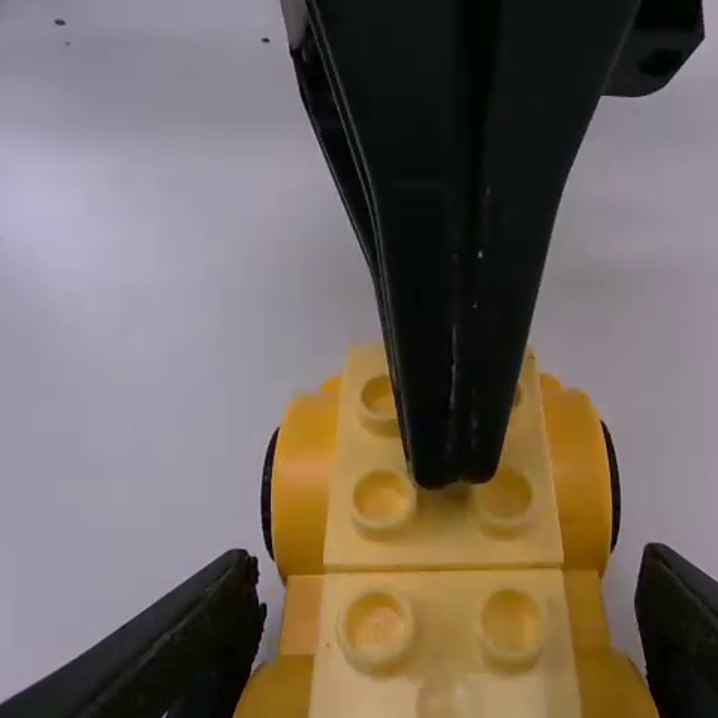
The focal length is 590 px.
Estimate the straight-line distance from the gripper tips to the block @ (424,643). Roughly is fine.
Around 3 cm.

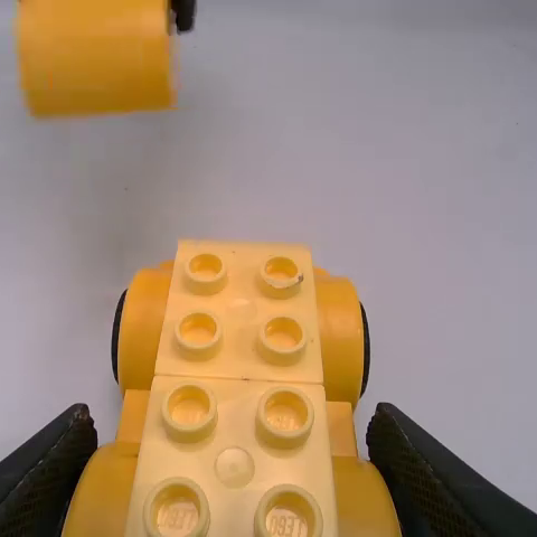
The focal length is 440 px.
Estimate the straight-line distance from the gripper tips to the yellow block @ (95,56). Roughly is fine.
Around 9 cm.

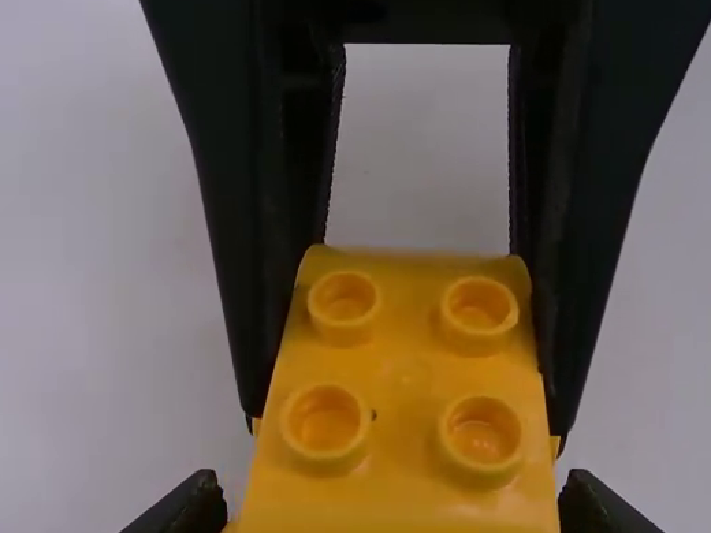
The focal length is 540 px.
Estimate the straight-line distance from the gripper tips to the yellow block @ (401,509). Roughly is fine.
Around 4 cm.

